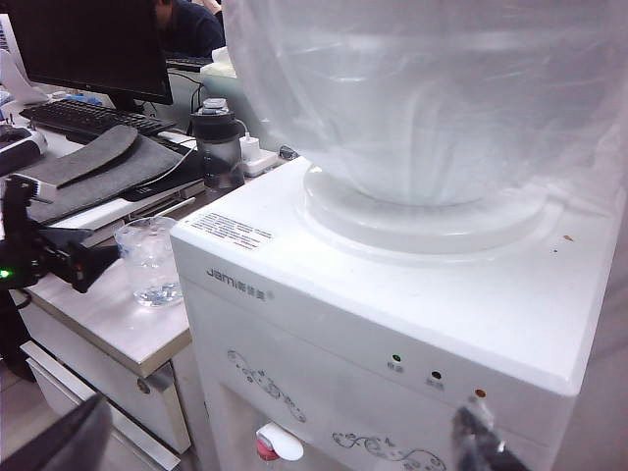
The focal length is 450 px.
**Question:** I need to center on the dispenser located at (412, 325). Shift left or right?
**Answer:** right

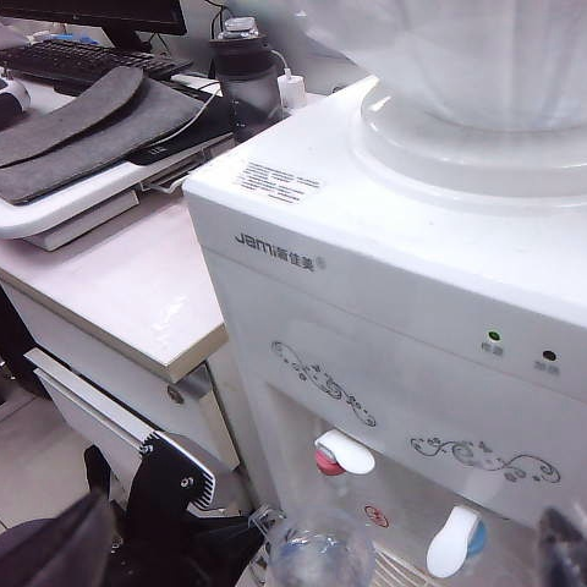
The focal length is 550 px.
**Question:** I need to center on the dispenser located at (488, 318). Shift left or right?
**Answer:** right

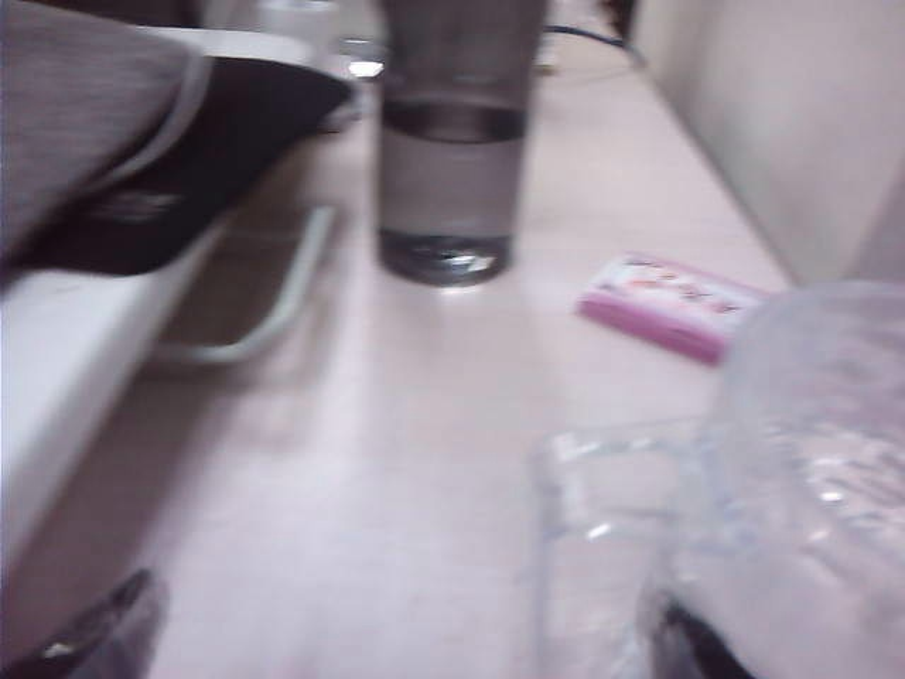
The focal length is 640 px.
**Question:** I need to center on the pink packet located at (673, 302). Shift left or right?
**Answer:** right

